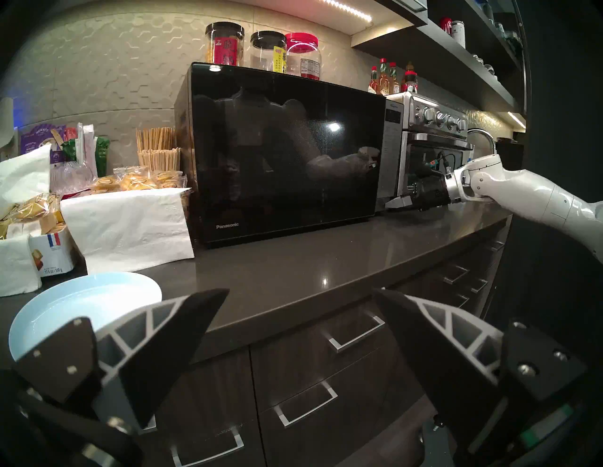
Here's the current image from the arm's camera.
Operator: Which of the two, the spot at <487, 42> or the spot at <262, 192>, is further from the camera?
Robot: the spot at <487, 42>
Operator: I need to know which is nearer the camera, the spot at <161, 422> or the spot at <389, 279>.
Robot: the spot at <161, 422>
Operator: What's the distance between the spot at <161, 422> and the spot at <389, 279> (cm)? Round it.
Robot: approximately 38 centimetres
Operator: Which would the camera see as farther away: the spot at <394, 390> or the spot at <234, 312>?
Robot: the spot at <394, 390>
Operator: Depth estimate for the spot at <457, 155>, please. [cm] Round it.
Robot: approximately 75 centimetres
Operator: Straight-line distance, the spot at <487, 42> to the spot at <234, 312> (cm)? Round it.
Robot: approximately 197 centimetres
